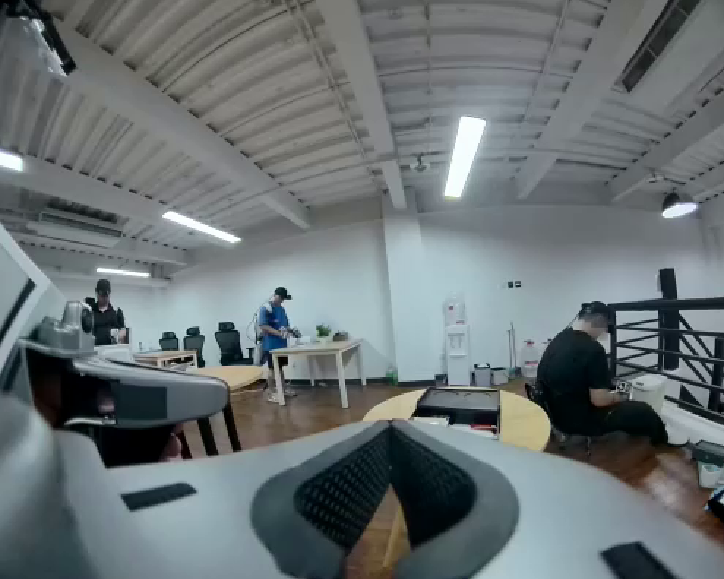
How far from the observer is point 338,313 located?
3.523m

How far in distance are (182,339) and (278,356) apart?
3574 mm

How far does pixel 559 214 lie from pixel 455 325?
2511 mm

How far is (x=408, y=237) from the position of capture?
3164 mm

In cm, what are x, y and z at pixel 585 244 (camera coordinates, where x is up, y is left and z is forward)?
(80.5, -343.2, 243.4)

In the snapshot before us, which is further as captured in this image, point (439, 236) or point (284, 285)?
point (284, 285)

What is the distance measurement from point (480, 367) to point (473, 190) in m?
2.649

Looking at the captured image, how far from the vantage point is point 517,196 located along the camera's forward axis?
2814 mm

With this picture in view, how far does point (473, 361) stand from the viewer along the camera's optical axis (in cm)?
281.3

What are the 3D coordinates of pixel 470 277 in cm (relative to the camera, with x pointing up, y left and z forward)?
(20.5, -157.0, 299.0)

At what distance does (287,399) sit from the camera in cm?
284.9

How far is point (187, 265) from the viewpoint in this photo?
4633 mm

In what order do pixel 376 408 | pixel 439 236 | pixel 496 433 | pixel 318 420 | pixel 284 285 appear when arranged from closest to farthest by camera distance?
1. pixel 496 433
2. pixel 376 408
3. pixel 318 420
4. pixel 439 236
5. pixel 284 285

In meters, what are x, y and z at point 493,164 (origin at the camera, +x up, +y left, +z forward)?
(1.753, -1.730, 2.516)

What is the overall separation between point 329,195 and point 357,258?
1.082 meters

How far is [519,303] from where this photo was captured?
8.933ft

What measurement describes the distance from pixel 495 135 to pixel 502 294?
2.100 meters

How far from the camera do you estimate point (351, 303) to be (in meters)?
3.479

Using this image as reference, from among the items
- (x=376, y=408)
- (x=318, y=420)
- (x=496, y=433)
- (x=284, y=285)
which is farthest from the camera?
(x=284, y=285)

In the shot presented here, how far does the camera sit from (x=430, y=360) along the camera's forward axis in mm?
2894

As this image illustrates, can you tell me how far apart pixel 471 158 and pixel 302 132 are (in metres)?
1.704
